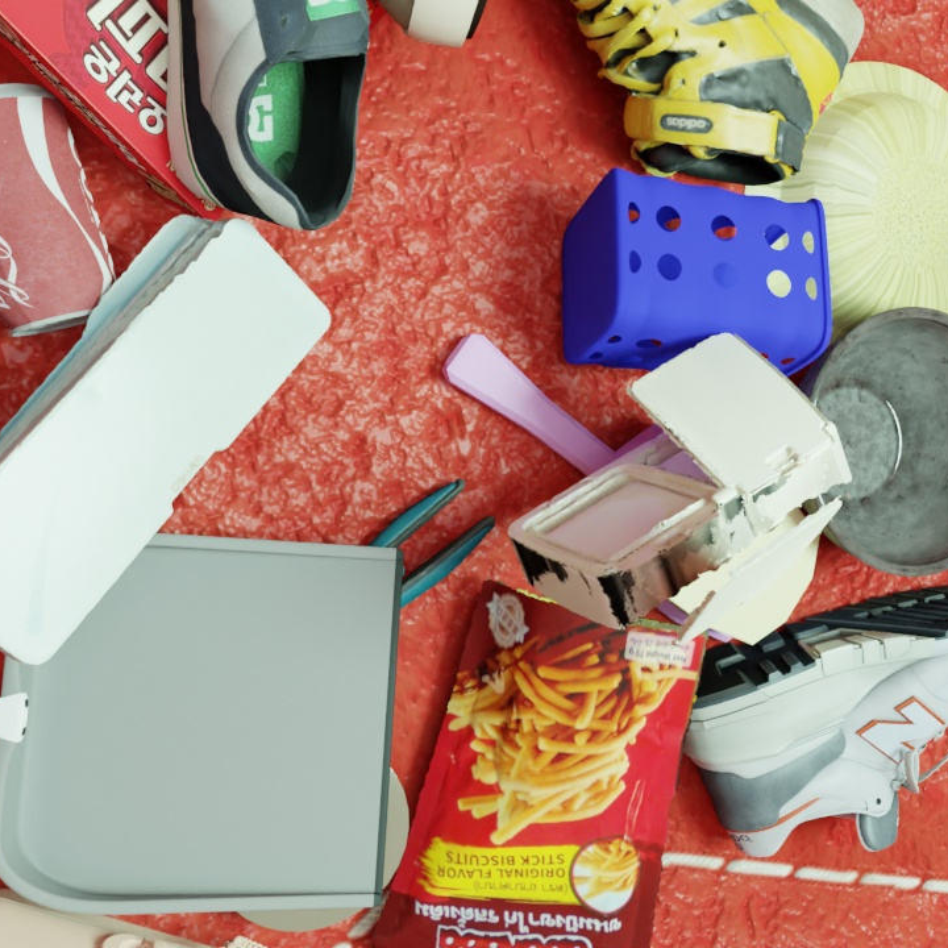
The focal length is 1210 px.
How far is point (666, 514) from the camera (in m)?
0.480
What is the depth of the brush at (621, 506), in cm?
63.4
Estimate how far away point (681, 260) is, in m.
0.573
